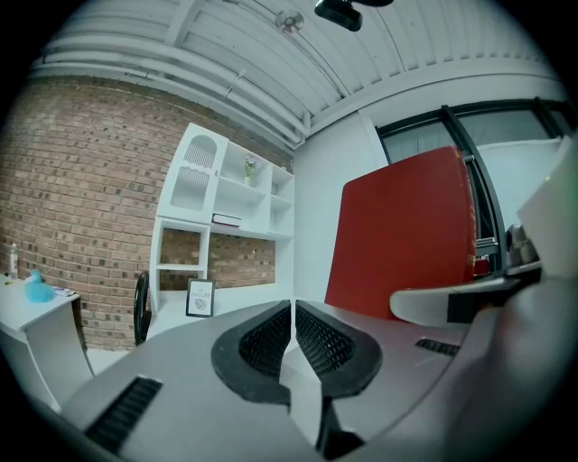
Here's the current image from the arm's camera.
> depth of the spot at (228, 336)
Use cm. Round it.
Roughly 6 cm from the viewpoint.
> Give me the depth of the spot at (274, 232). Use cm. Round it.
104 cm or so.
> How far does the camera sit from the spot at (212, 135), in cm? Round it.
It's 74 cm away.
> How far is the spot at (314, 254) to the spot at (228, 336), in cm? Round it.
Approximately 132 cm.
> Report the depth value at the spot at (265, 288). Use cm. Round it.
Close to 123 cm.
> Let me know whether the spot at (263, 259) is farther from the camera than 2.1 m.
No
